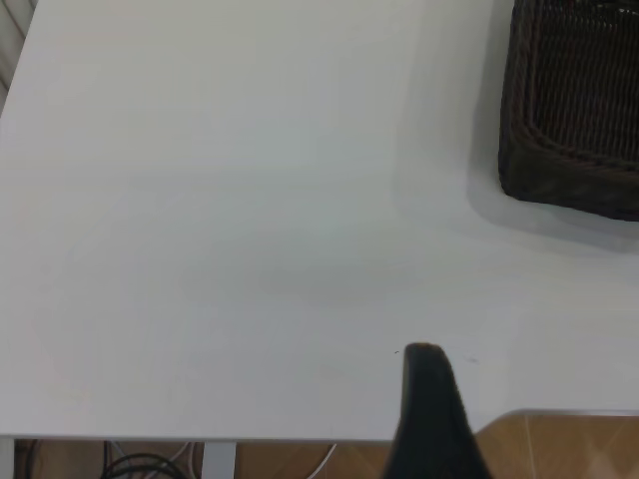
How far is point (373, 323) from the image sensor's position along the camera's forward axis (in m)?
0.490

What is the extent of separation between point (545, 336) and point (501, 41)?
1.028ft

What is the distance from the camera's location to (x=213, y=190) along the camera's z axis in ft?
1.775

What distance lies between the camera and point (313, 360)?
475 millimetres

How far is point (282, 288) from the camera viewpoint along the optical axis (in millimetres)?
502

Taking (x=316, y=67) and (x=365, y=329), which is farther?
(x=316, y=67)

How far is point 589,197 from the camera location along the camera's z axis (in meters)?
0.507

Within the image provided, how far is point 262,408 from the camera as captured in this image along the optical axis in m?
0.458

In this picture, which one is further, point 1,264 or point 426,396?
point 1,264

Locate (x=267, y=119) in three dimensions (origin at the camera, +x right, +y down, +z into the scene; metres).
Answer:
(-0.056, -0.121, 0.577)

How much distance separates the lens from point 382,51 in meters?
0.618

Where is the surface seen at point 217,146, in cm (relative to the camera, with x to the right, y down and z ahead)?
(-10.0, -9.3, 56.2)

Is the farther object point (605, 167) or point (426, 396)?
point (605, 167)

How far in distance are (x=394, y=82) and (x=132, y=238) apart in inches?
11.41

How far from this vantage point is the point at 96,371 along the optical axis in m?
0.467

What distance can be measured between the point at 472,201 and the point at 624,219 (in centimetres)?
12.9

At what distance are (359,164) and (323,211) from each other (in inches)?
2.35

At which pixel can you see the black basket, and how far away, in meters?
(574,120), 0.578 meters
